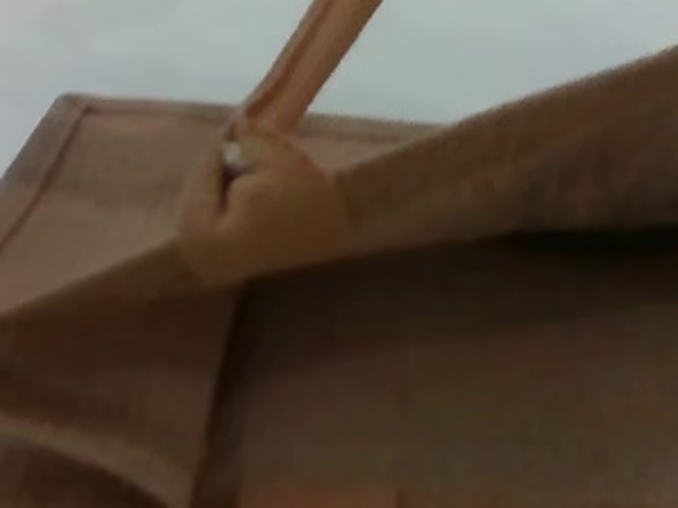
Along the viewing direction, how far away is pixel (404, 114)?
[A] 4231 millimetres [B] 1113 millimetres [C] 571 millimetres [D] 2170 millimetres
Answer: C
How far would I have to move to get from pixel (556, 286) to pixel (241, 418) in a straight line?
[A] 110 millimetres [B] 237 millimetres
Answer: A
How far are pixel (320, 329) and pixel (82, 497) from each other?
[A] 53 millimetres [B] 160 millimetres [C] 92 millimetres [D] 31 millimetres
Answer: C
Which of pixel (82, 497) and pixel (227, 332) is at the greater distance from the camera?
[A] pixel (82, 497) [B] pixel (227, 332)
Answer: B
